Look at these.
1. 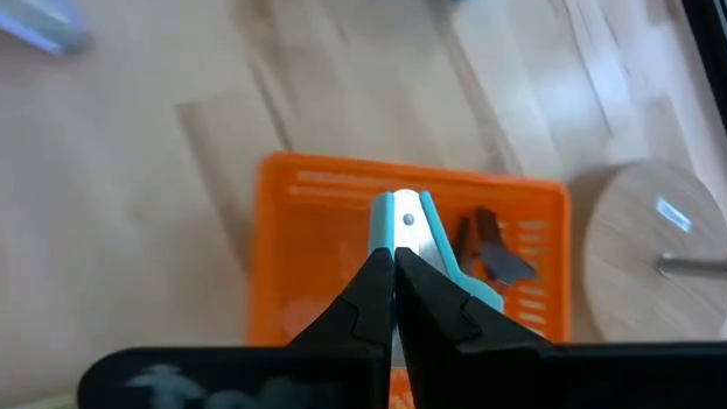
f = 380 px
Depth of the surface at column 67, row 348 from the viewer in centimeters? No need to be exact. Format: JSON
{"value_cm": 17}
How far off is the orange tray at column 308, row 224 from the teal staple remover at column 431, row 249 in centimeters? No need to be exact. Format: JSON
{"value_cm": 10}
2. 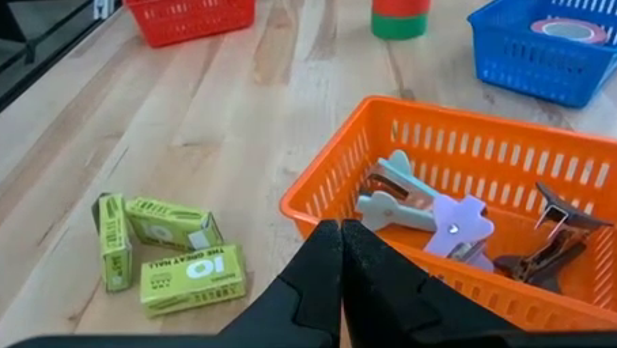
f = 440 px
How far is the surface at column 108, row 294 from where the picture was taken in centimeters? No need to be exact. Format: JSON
{"value_cm": 24}
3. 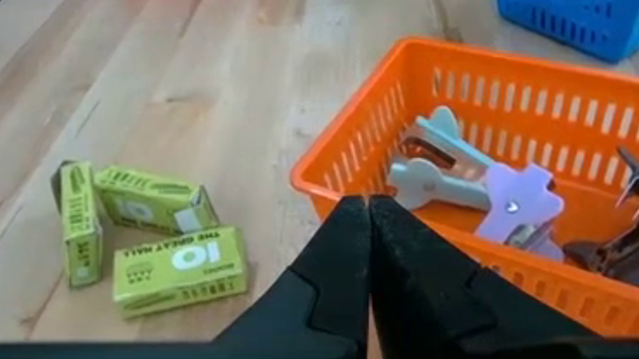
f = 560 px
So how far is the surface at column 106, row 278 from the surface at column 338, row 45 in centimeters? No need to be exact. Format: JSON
{"value_cm": 21}
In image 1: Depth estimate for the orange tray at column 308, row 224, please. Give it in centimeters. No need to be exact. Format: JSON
{"value_cm": 20}
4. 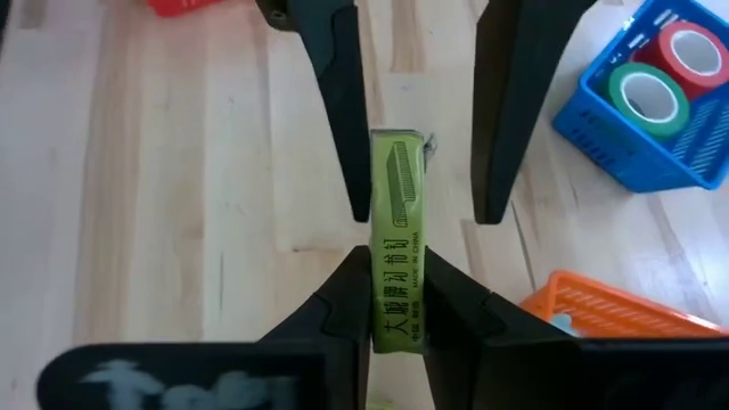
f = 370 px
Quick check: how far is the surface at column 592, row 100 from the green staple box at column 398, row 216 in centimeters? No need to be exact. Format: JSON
{"value_cm": 24}
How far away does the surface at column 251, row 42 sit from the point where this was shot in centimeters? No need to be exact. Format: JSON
{"value_cm": 30}
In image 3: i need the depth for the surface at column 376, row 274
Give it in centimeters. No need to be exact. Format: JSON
{"value_cm": 9}
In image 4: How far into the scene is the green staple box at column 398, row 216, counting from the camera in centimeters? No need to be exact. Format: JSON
{"value_cm": 8}
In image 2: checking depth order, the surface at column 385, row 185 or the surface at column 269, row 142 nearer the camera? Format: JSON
{"value": "surface at column 385, row 185"}
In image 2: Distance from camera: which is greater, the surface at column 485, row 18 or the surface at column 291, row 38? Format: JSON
{"value": "surface at column 291, row 38"}
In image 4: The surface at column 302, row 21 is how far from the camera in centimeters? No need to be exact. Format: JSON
{"value_cm": 9}
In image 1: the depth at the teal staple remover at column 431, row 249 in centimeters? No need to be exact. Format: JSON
{"value_cm": 12}
